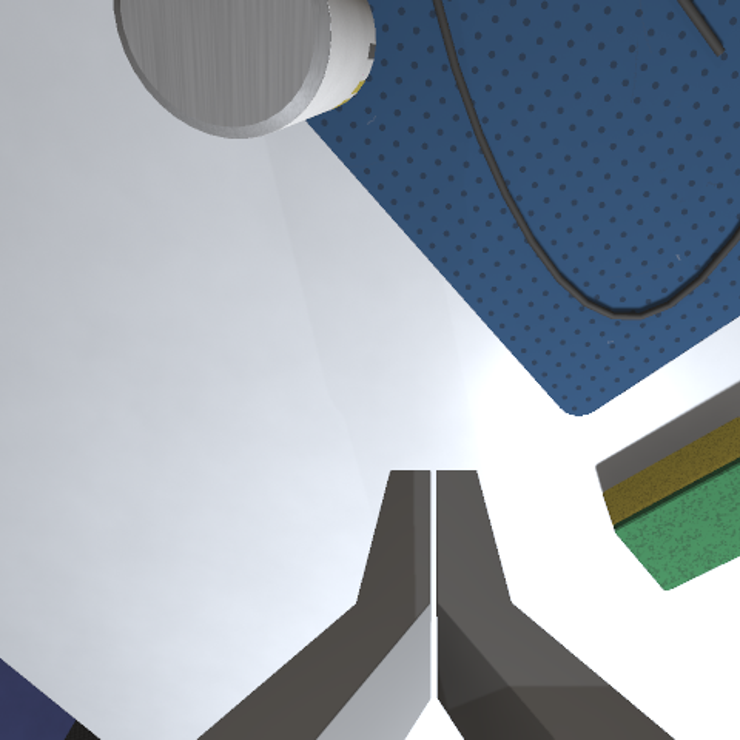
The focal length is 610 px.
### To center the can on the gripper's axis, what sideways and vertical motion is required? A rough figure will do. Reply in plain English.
6 cm left and 6 cm up to line up with the can.

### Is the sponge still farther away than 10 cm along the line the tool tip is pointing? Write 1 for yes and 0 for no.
1

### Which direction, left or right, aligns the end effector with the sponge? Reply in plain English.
Right, judging by the image.

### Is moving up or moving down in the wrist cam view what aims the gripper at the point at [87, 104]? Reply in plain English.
Go up.

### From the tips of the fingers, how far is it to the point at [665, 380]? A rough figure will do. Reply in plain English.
I estimate 32 cm.

